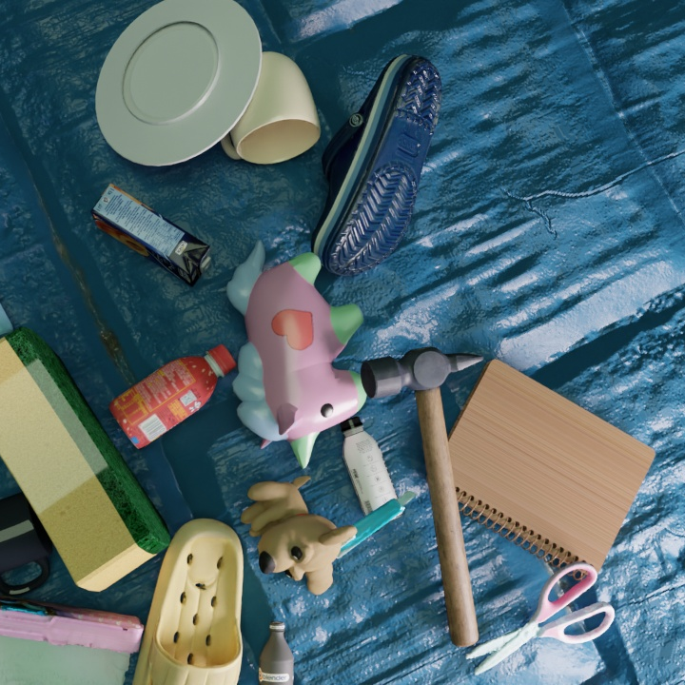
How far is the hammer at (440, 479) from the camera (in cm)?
91.9
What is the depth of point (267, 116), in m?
0.92
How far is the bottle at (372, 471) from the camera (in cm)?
94.4
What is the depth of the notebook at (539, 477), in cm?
96.6
